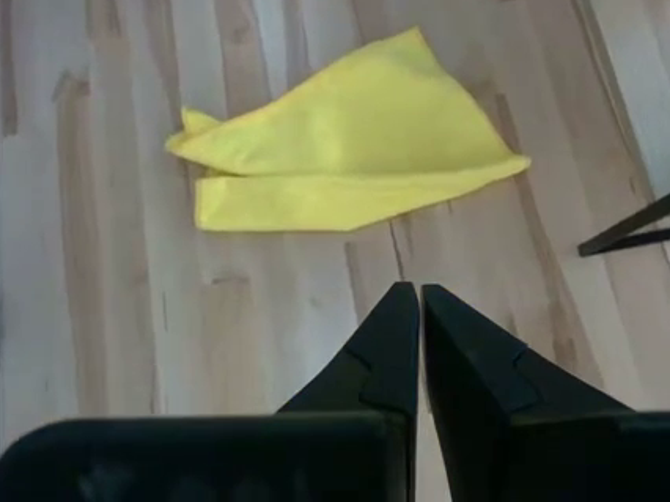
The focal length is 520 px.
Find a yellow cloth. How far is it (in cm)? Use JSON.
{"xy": [375, 142], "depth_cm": 46.6}
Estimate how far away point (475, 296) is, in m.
0.444
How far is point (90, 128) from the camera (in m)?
0.492
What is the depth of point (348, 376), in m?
0.067
